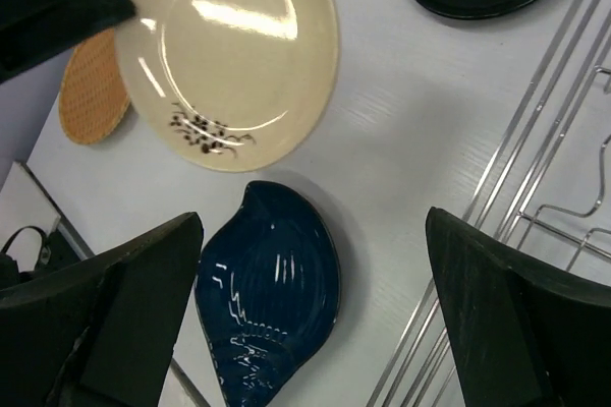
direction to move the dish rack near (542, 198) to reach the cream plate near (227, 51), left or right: left
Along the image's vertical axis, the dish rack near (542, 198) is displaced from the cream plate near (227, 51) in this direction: down.
